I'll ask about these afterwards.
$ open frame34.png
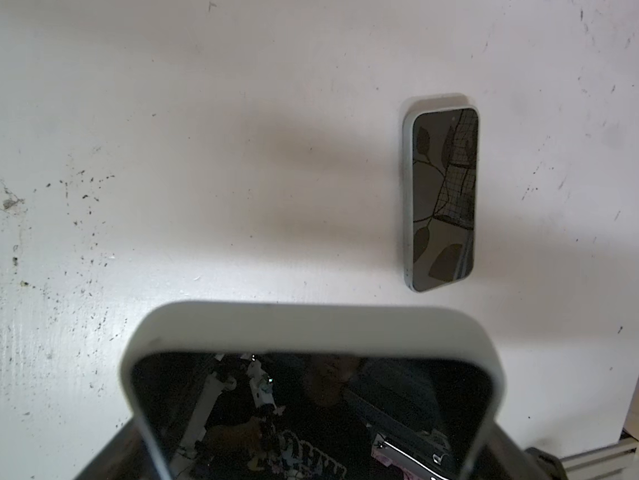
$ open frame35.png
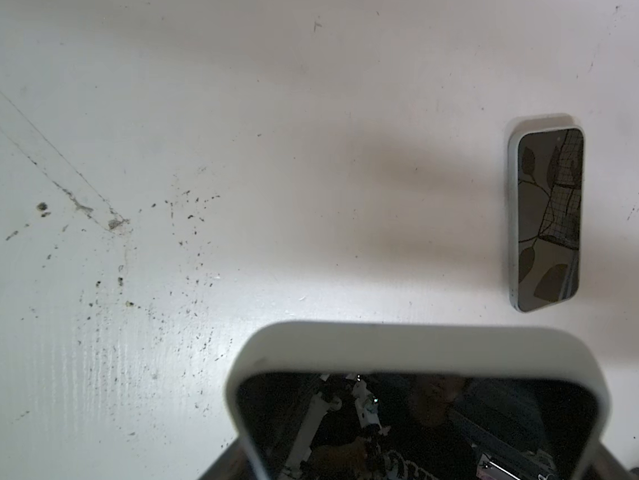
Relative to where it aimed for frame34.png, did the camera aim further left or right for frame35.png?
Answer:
left
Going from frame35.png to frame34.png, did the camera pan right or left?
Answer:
right
